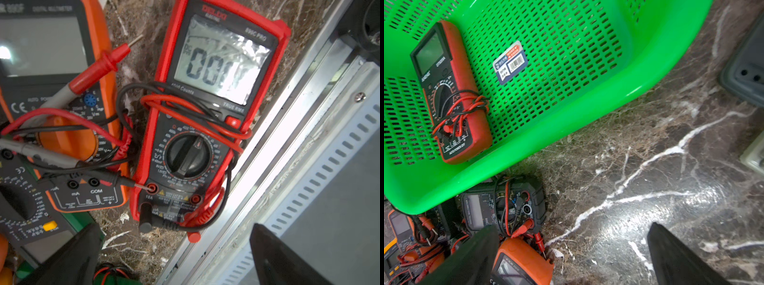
Q1. What is the depth value of the aluminium rail near <272, 148>?
A1. Estimated at 200 mm.

Q2. How far is the orange multimeter near <50, 98> from me, looking through this camera?
A2. Around 98 mm.

Q3. Tell me the distance from the viewpoint to the red multimeter near <198, 118>.
A3. 115 mm.

